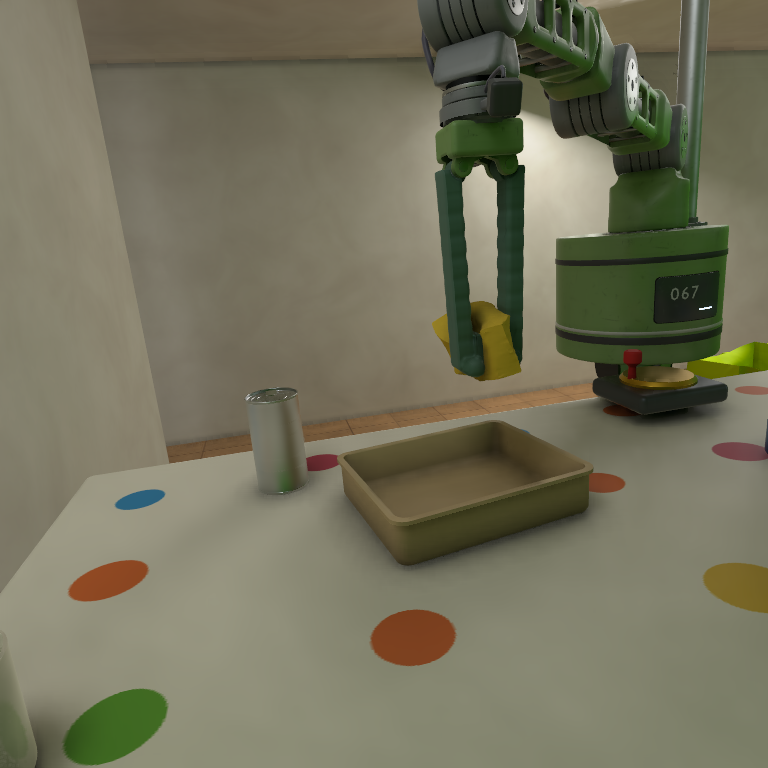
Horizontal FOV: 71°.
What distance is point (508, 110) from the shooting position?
41.5cm

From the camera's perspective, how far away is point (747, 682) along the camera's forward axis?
346 millimetres

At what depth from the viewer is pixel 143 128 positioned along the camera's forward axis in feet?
9.713

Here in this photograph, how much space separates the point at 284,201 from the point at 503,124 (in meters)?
2.938

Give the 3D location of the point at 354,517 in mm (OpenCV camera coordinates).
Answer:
(-32, 147, 596)

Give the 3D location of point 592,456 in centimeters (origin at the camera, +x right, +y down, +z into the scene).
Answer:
(26.9, 9.4, 69.9)

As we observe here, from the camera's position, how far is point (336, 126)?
3.172 m

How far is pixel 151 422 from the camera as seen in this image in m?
2.286

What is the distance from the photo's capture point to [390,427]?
3.384 m

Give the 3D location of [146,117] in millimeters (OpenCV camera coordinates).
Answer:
(-1295, -1453, 2951)

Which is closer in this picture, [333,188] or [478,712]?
[478,712]

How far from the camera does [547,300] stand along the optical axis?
372.7 centimetres

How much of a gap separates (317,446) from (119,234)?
1.820 meters

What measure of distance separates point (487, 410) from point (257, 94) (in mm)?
2329

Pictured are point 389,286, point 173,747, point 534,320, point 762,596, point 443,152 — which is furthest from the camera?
point 534,320

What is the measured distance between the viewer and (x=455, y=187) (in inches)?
19.57

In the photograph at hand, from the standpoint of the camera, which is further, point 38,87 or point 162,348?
point 162,348

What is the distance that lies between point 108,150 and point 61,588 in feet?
10.119

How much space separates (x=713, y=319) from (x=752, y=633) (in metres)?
0.871

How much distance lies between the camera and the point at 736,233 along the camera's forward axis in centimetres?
393.1

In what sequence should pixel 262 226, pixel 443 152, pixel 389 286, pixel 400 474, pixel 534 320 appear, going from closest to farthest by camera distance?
pixel 443 152 < pixel 400 474 < pixel 262 226 < pixel 389 286 < pixel 534 320

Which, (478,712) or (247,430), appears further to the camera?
(247,430)

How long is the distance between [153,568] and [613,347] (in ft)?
3.096
